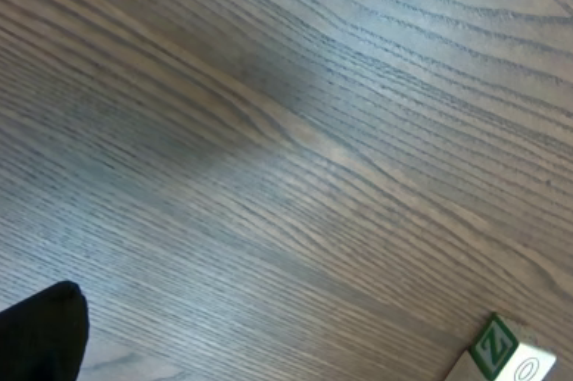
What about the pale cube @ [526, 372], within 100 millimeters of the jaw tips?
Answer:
nope
